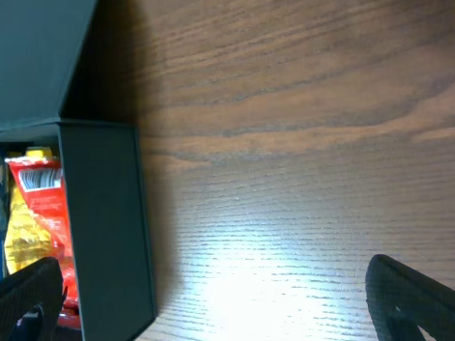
Operator: how far to strafe and how far to raise or lower to aim at the box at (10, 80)
(A) right by 16.3 centimetres / down by 2.9 centimetres
(B) right by 16.3 centimetres / up by 2.9 centimetres
(C) left by 16.3 centimetres / up by 2.9 centimetres
(D) left by 16.3 centimetres / down by 2.9 centimetres
Robot: (C)
Operator: Teleop check — nudging the hand 30 centimetres forward, would it still be short of the box?
(A) Yes
(B) No
Robot: (B)
